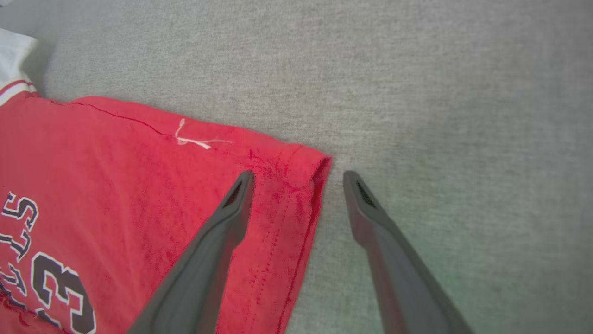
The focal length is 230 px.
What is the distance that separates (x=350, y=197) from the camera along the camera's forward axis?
0.093 meters

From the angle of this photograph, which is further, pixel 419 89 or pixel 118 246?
pixel 118 246

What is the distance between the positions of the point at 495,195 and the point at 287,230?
9.2cm

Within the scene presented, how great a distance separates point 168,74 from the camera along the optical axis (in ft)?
0.505

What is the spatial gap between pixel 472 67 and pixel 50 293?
1.049ft

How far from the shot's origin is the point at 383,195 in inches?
4.09

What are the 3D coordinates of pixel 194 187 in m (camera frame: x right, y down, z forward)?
(-0.059, 0.013, 0.133)

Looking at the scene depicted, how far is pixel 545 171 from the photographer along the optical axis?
8.8 cm

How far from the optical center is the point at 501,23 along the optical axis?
0.100 meters

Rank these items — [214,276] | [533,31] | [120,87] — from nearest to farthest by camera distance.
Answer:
[214,276]
[533,31]
[120,87]

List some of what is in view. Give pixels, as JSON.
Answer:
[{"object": "loose white thread", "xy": [195, 139]}]

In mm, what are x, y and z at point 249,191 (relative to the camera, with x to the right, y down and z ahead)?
(-19, 11, 95)

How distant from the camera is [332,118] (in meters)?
0.115

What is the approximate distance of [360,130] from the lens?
110mm

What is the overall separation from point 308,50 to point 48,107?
231mm

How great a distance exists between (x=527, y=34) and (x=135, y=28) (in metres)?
0.250

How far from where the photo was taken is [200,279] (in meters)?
0.061

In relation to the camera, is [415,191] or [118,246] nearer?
[415,191]
